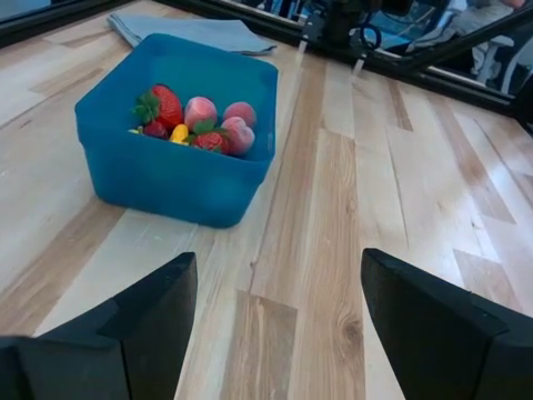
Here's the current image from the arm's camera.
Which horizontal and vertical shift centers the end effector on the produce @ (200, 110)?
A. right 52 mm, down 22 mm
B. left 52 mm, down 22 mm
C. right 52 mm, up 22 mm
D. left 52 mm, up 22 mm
D
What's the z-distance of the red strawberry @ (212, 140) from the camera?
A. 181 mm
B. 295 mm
B
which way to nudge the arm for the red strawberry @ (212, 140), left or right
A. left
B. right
A
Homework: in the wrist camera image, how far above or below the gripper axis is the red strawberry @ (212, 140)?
up 3 mm
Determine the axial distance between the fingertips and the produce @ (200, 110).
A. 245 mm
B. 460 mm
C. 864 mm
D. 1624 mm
A
